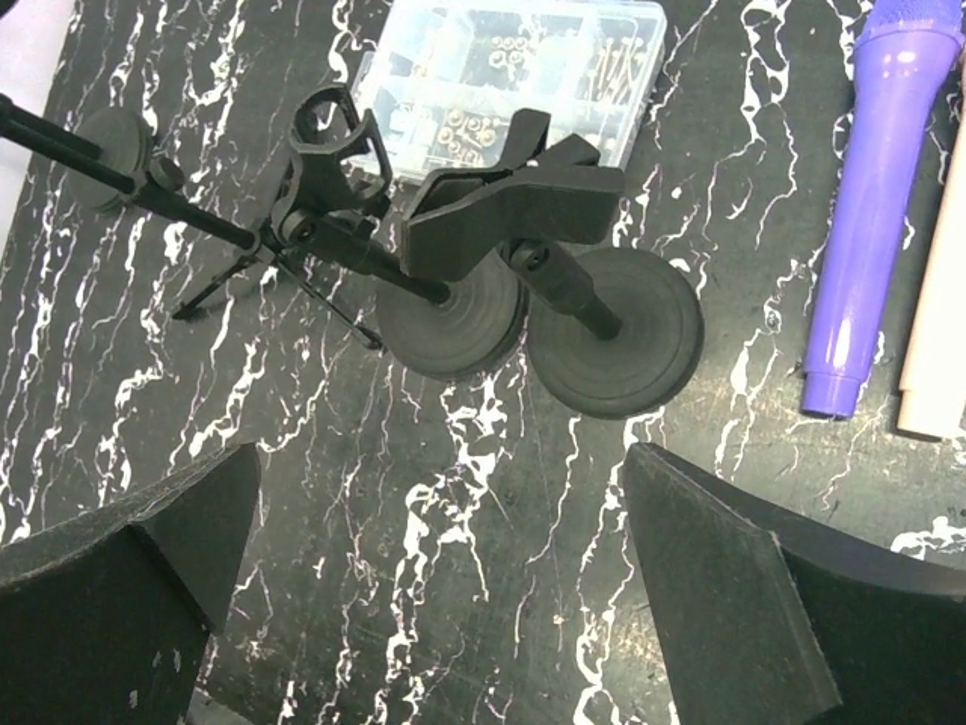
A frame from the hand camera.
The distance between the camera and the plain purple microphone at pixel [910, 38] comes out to 13 inches.
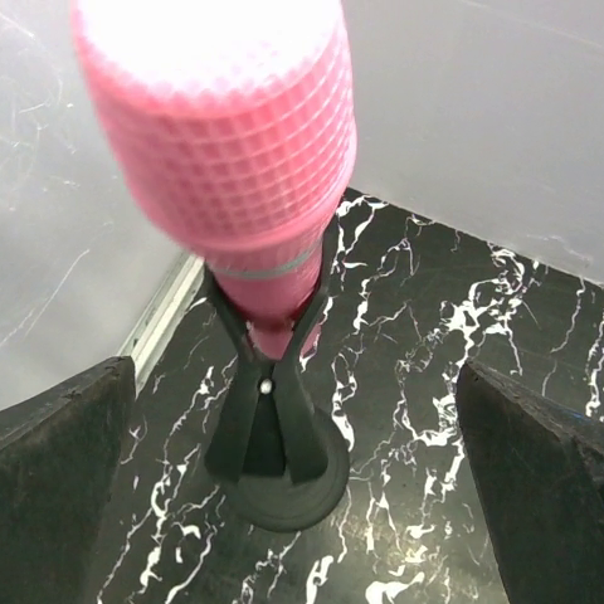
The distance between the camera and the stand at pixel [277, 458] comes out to 7 inches.
